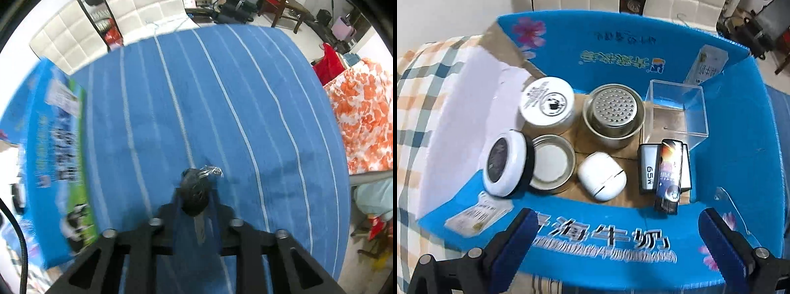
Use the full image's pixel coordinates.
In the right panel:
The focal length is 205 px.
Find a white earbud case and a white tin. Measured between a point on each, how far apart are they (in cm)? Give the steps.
White earbud case: at (602, 179), depth ≈ 21.6 cm
White tin: at (547, 104), depth ≈ 21.8 cm
Gap across the image ≈ 10.4 cm
Depth gap = 21.8 - 21.6 = 0.2 cm
Straight-line distance = √(gap across the image² + depth gap²) = √(10.4² + 0.2²) = 10.4 cm
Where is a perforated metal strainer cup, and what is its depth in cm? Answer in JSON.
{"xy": [613, 111], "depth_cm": 20.8}
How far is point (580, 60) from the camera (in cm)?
23.3
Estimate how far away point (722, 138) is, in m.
0.22
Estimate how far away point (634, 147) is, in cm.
25.4
